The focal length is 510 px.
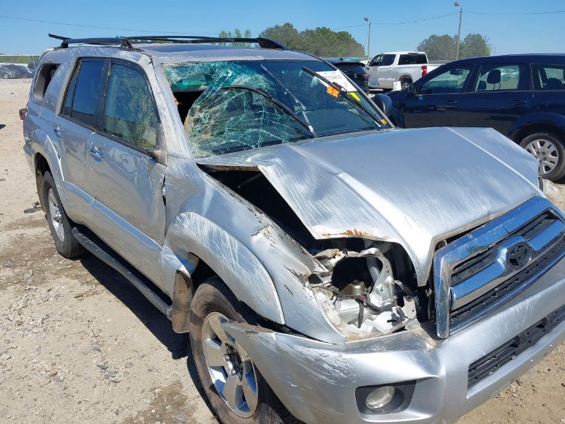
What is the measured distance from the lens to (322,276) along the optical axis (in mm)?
2150

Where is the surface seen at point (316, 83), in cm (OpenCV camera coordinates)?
(24, -92, 370)

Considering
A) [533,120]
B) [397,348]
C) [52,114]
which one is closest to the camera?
[397,348]

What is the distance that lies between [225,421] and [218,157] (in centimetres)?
140

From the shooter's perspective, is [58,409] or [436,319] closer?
[436,319]

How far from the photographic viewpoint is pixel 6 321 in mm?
3976

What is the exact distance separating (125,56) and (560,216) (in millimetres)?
2888

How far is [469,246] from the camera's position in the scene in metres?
2.17

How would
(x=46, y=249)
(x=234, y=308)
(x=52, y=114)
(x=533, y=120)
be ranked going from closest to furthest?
(x=234, y=308) → (x=52, y=114) → (x=46, y=249) → (x=533, y=120)

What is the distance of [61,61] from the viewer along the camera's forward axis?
15.1ft

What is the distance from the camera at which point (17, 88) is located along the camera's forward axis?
81.5 ft

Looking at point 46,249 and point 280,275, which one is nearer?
point 280,275

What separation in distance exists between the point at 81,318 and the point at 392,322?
278 centimetres

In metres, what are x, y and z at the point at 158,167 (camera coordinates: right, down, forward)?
(-0.72, -0.26, 3.01)

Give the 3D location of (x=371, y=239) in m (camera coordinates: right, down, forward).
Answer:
(0.37, 0.11, 2.13)

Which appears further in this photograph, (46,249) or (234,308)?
(46,249)

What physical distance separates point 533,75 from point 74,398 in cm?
710

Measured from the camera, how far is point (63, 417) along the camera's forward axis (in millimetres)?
2916

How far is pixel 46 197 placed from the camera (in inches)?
205

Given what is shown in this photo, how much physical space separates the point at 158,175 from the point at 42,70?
9.45 ft

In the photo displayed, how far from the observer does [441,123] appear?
8.41 metres

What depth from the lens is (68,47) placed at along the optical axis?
471 centimetres

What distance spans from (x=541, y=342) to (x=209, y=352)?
164 centimetres
